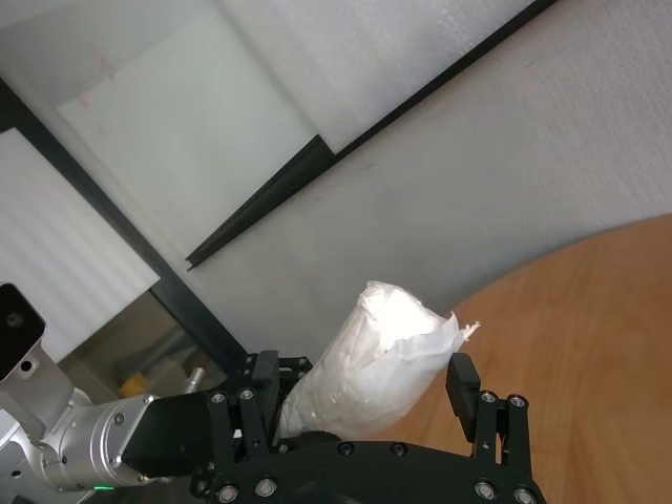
### Depth estimate for the surface at column 81, row 166, please. Measure in centimetres.
Approximately 206.6cm.

### Depth estimate for the surface at column 135, row 319, please. Measure in centimetres.
Approximately 258.7cm.

### Depth estimate for the surface at column 68, row 434, please. Measure in centimetres.
Approximately 27.6cm.

### Depth estimate for the surface at column 372, row 458, please. Measure in centimetres.
Approximately 11.1cm.

